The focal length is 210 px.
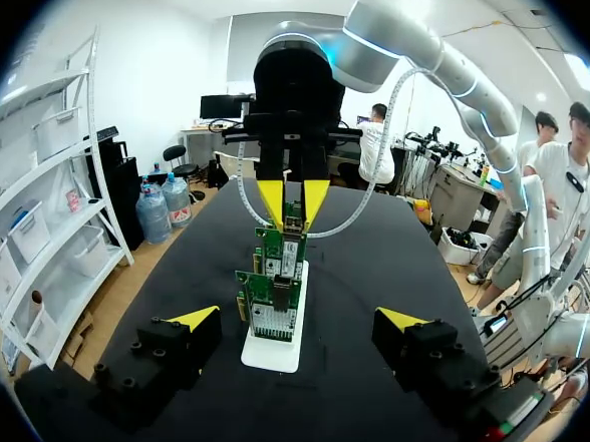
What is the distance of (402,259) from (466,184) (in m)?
1.716

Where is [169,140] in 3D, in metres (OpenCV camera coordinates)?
(-1.528, -1.000, 2.115)

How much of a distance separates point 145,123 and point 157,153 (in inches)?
15.95

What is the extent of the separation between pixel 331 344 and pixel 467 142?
3.582 meters

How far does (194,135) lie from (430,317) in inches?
125.88

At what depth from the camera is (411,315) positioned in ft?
1.047

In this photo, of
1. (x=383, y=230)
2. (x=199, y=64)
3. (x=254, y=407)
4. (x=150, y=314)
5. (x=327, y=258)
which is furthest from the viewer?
(x=199, y=64)

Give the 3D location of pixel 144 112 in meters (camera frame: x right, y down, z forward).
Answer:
(-1.558, -1.160, 1.576)

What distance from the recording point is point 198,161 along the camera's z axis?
286.5 cm

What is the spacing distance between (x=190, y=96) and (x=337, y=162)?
7.258ft

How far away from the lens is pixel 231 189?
706 millimetres

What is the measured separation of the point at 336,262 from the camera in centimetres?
43.7

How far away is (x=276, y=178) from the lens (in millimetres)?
180

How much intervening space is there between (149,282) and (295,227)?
355mm

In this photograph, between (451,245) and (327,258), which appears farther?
(451,245)

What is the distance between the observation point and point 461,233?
5.133 ft

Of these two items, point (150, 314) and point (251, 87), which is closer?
point (150, 314)

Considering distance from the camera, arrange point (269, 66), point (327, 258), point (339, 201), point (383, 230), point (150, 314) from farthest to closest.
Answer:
1. point (339, 201)
2. point (383, 230)
3. point (327, 258)
4. point (150, 314)
5. point (269, 66)

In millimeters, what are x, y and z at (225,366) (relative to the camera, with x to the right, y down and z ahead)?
(-98, 200, 230)

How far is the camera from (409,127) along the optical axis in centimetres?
254.9

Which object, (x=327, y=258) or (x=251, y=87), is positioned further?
(x=251, y=87)

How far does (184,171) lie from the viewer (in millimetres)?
1972

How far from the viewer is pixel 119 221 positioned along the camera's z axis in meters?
1.219
